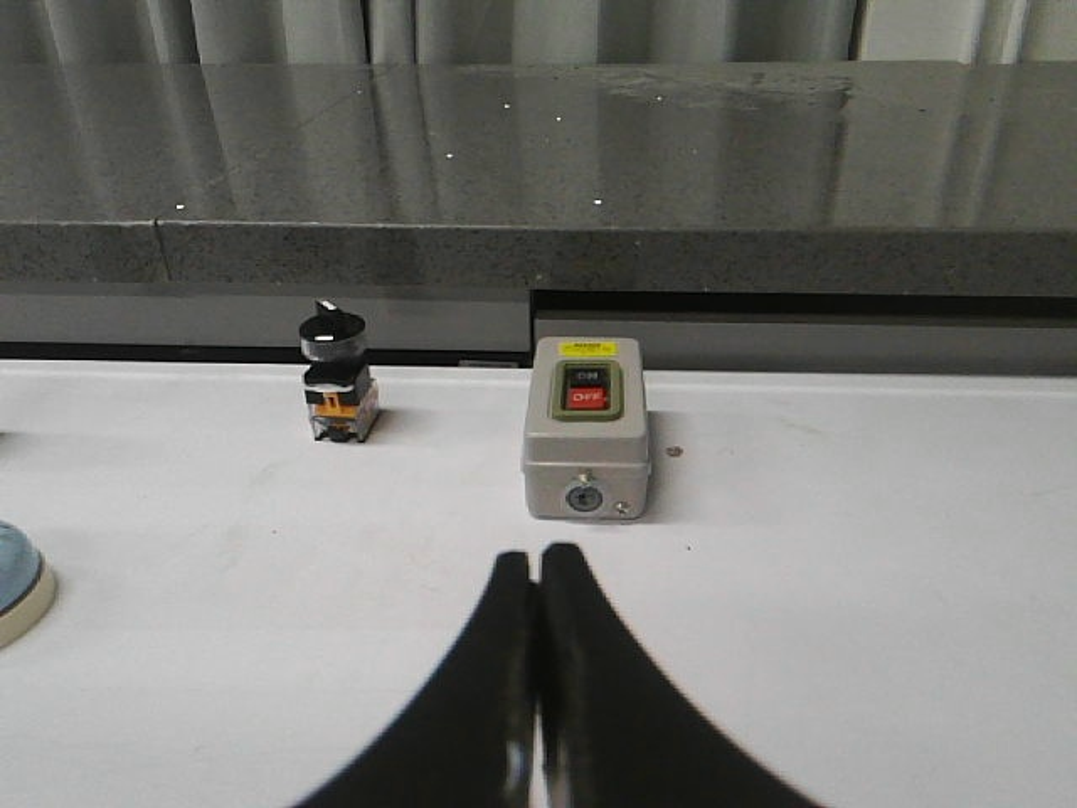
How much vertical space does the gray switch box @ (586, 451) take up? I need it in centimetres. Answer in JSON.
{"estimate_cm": 5}
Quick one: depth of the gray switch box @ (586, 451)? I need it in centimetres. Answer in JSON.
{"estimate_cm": 37}
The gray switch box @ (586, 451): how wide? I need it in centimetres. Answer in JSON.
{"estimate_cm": 5}
